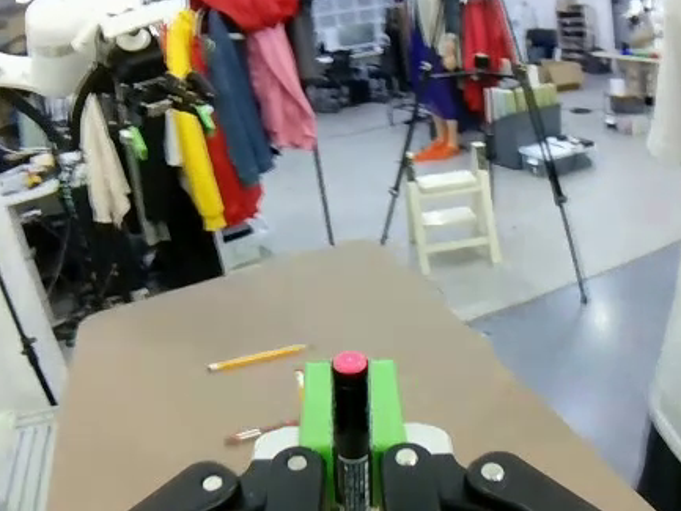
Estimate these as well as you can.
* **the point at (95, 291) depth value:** 3.06 m
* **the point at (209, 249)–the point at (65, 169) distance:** 1.52 m
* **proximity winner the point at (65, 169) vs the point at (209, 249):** the point at (209, 249)
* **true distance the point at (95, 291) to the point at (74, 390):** 2.47 m
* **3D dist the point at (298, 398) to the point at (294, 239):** 2.89 m
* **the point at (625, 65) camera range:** 5.22 m
